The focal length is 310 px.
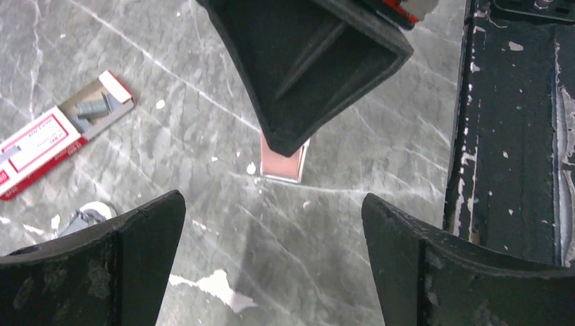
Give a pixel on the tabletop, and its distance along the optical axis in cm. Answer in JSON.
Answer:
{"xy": [381, 154], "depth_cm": 21.8}

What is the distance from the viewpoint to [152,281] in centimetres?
11.3

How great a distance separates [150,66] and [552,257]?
12.66 inches

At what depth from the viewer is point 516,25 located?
0.256 metres

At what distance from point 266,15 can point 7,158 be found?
0.230m

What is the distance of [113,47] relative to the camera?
0.268 m

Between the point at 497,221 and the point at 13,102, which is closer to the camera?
the point at 497,221

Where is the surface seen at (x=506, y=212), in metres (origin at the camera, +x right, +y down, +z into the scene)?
(0.143, 0.032, 0.198)

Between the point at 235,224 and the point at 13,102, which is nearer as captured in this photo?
the point at 235,224

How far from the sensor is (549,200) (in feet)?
0.654

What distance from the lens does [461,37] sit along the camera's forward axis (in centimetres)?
25.5

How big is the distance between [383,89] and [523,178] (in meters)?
0.114

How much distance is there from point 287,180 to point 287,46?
115 millimetres

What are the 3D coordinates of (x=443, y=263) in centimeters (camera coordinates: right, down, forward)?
(3.8, 2.4, 7.4)

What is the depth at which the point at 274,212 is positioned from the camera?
0.206 m

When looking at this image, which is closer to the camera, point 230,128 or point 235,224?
point 235,224

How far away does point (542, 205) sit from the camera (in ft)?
0.651

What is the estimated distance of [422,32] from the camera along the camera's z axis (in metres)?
0.259
